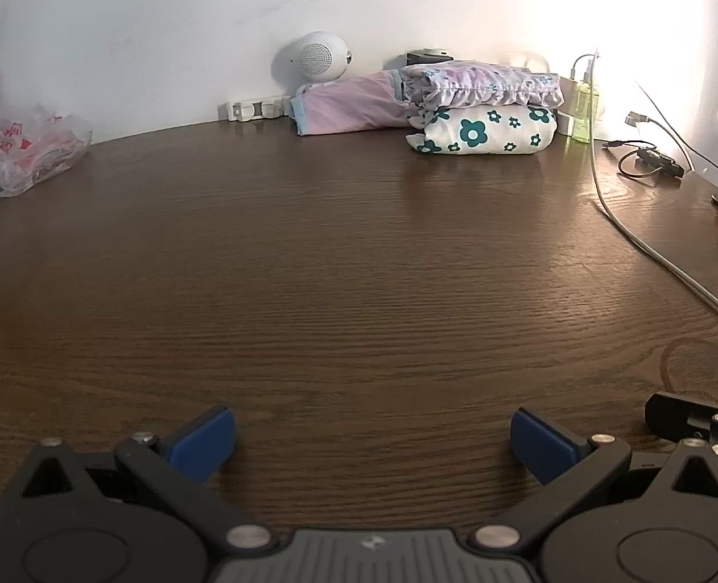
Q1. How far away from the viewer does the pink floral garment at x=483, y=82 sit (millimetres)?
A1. 393

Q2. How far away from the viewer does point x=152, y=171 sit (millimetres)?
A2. 450

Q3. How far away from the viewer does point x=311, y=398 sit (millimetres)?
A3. 181

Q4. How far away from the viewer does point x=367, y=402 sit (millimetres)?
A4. 178

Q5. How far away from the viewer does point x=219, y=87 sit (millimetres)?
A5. 631

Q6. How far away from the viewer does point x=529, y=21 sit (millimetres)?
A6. 569

